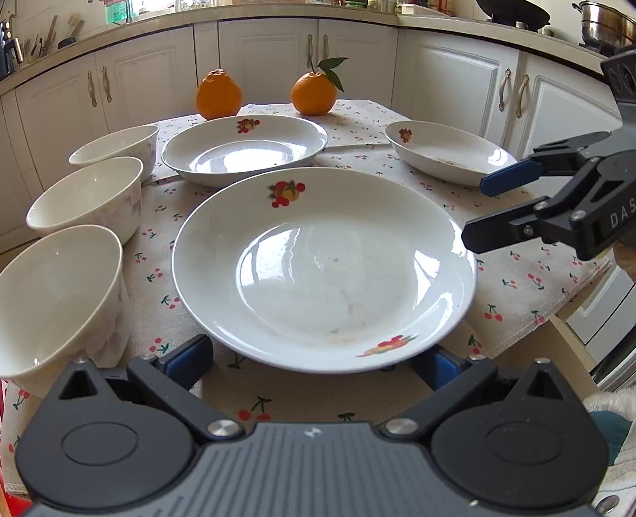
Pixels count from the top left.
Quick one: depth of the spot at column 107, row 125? 0.858 m
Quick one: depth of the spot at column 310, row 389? 0.136 m
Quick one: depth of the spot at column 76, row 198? 0.209 m
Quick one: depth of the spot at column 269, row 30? 0.885 m
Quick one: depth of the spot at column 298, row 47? 0.969 m
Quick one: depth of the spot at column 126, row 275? 0.189 m
